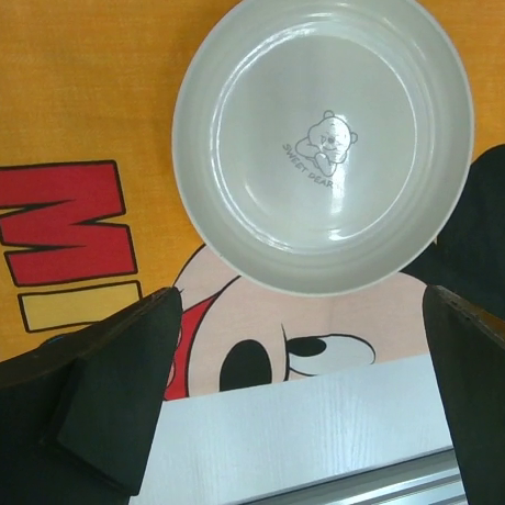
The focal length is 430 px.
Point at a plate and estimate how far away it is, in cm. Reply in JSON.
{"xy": [325, 120], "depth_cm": 28.3}
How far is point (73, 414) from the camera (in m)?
0.08
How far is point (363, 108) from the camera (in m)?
0.29
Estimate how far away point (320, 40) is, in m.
0.27
